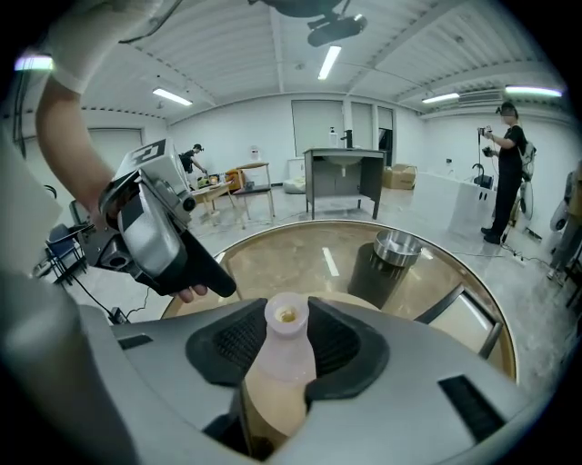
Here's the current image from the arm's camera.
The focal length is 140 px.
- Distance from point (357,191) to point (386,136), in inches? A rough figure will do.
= 170
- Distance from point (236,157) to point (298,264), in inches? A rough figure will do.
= 179
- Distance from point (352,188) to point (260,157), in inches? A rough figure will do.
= 129
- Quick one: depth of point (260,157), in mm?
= 3914
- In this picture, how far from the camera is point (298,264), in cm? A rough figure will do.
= 43
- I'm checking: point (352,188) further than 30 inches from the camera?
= yes
